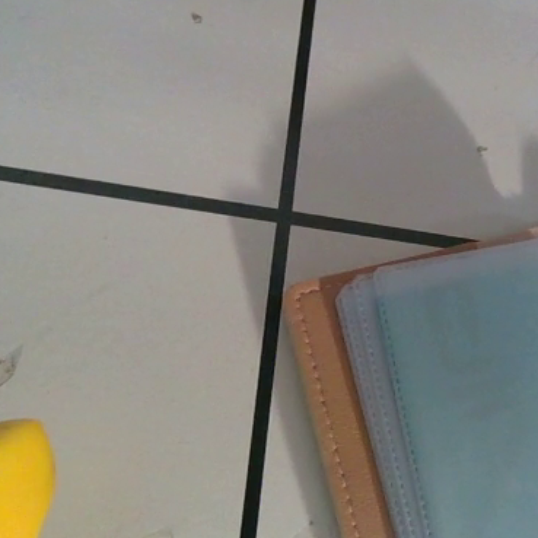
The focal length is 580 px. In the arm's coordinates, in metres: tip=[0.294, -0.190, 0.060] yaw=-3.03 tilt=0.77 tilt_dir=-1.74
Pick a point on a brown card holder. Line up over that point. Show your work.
Brown card holder: at (311, 318)
Going straight down, the gripper lands at: (278, 434)
Offset right in the picture ≈ 0.007 m
Offset up in the picture ≈ 0.028 m
Picture right, in the arm's axes = (cos(yaw), sin(yaw)) = (cos(-3.03), sin(-3.03)) = (-0.994, -0.111)
Picture up, in the arm's axes = (-sin(yaw), cos(yaw)) = (0.111, -0.994)
Move = offset right × picture right + offset up × picture up = 0.007 × (-0.994, -0.111) + 0.028 × (0.111, -0.994) = (-0.004, -0.029) m
Target = tip + move = (0.294, -0.190) + (-0.004, -0.029) = (0.290, -0.219) m
Length of the move = √((-0.004)² + (-0.029)²) = 0.029 m
Lined up before moving (within 0.02 m)? 0.029 ≥ 0.02, so no
